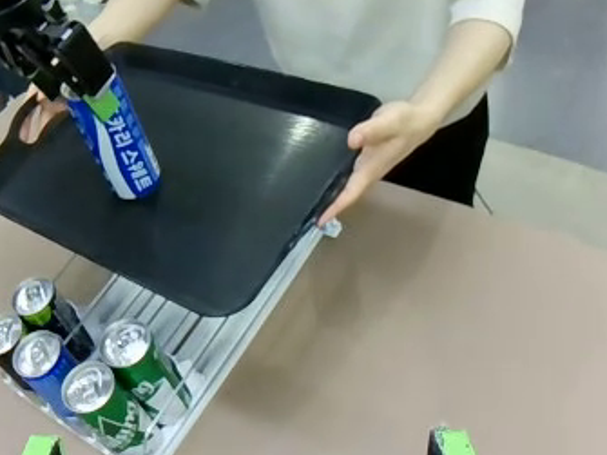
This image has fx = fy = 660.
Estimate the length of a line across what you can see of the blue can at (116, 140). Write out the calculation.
True size ≈ 5.1 cm
Edges: (90, 152), (141, 129)
Apparent size = sqrt((141 - 90)^2 + (152 - 129)^2) = 56 px
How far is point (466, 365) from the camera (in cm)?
65.2
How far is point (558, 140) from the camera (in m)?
2.036
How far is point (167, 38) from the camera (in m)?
2.911
